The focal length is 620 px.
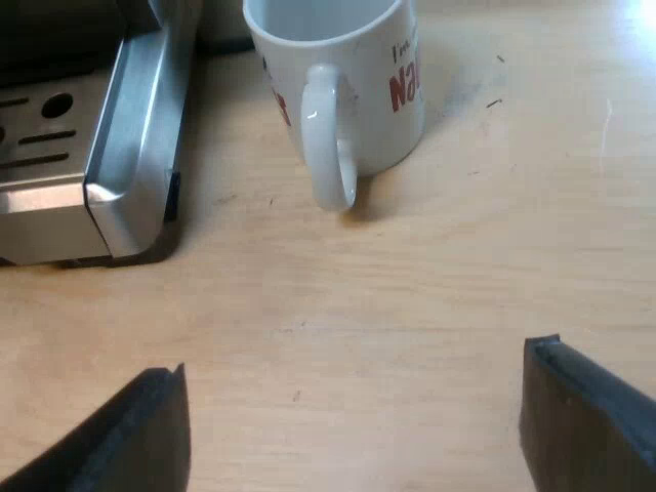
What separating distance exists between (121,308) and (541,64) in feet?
0.89

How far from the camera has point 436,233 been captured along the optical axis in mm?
316

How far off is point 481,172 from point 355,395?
0.444 ft

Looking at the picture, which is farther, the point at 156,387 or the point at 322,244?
the point at 322,244

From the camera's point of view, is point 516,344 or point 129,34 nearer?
point 516,344

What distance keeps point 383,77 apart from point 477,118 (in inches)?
3.22

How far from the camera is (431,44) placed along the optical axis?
0.39m

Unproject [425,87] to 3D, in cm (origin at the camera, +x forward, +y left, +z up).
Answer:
(37.0, -5.2, 10.0)

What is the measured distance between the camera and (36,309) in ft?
1.12

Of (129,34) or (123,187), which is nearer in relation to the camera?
(123,187)

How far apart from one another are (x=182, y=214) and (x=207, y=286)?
53 mm

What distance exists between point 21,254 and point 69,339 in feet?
0.18

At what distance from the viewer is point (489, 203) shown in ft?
1.05

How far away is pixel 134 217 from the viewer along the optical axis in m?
0.31

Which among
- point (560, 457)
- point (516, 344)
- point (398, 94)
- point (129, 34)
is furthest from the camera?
point (129, 34)

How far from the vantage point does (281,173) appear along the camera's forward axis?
1.173ft

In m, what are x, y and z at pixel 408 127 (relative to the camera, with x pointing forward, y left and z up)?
(0.329, -0.037, 0.068)

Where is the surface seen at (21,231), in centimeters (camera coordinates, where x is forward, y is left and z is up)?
(32.4, 16.2, 1.3)

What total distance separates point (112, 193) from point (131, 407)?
0.23m

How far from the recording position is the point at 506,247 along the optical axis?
304mm

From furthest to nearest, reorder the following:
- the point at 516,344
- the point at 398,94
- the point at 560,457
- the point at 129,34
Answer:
1. the point at 129,34
2. the point at 398,94
3. the point at 516,344
4. the point at 560,457

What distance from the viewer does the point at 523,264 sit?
29.7 cm

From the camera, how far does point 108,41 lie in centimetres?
35.6
